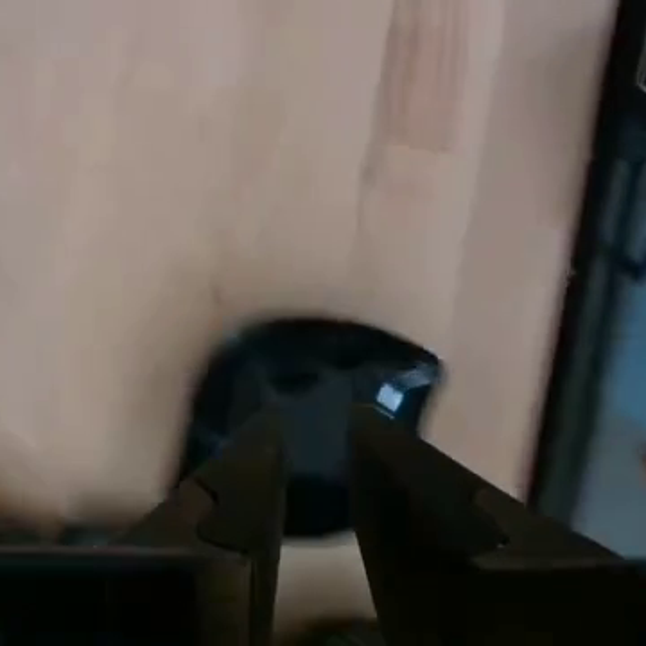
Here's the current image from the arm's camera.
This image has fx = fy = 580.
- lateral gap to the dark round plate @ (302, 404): Right 1.2 centimeters.
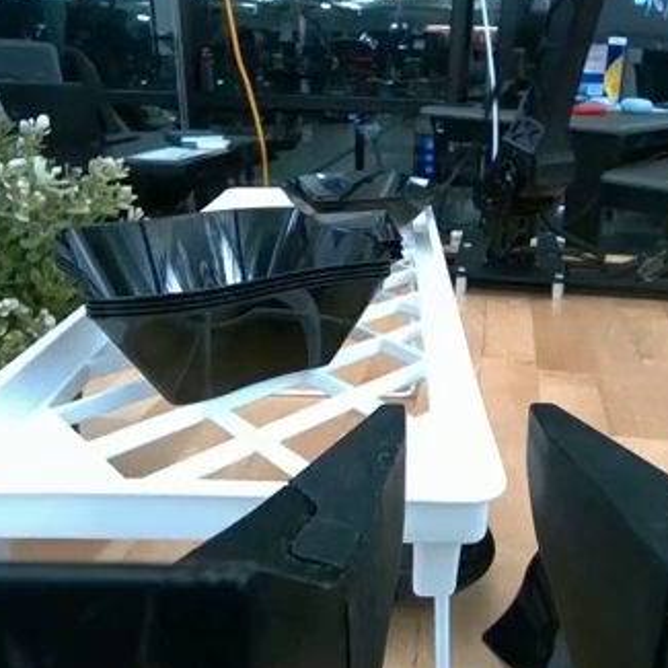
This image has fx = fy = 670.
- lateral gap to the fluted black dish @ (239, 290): Left 5.5 centimeters.
